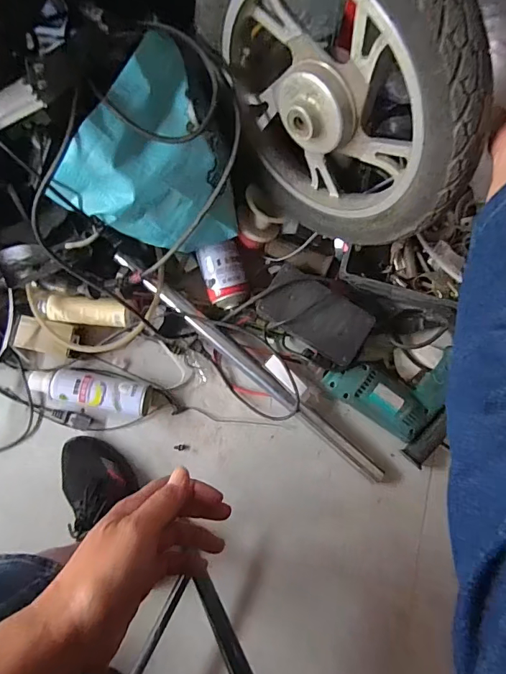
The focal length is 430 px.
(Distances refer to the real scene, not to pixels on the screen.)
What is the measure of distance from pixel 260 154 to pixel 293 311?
0.739ft

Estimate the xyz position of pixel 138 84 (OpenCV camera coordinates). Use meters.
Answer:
(-0.130, -0.286, 0.487)

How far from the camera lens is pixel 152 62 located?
0.491 meters

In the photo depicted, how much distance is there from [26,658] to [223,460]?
493 mm

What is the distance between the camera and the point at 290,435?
2.314 feet

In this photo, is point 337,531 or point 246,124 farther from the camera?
point 337,531

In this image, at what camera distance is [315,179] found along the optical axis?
565mm

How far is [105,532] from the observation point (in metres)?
0.258

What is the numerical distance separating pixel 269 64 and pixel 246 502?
2.124ft

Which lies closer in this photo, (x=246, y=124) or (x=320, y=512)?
(x=246, y=124)

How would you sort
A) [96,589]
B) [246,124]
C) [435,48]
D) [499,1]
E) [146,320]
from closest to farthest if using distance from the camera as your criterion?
[96,589] < [435,48] < [499,1] < [246,124] < [146,320]

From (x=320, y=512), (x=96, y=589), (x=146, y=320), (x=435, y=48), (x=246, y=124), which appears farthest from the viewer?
(x=320, y=512)

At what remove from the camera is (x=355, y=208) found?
536 millimetres

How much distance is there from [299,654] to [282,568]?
0.123 m

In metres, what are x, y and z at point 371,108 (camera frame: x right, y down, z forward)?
(0.166, -0.319, 0.600)

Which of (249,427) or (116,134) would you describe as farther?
(249,427)

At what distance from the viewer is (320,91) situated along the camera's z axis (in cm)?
43.6

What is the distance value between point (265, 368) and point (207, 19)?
457 mm

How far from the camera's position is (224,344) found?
0.690m

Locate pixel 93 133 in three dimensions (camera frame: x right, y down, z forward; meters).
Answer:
(-0.180, -0.229, 0.483)

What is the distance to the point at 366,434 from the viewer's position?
69.2 cm

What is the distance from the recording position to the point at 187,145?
0.510 meters

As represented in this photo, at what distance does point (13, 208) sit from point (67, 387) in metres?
0.270
